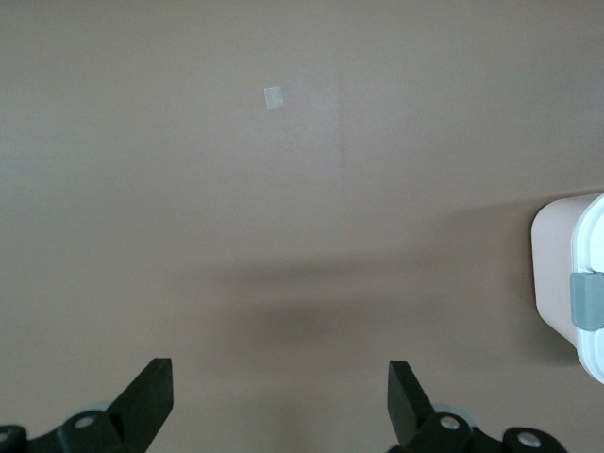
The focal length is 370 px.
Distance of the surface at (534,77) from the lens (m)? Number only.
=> 0.494
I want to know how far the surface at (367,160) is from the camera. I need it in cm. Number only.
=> 52.0
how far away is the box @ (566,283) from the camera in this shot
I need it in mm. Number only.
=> 424
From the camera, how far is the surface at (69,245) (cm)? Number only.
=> 55.9
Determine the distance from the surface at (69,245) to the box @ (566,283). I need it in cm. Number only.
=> 68.4
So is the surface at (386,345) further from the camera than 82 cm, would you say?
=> no
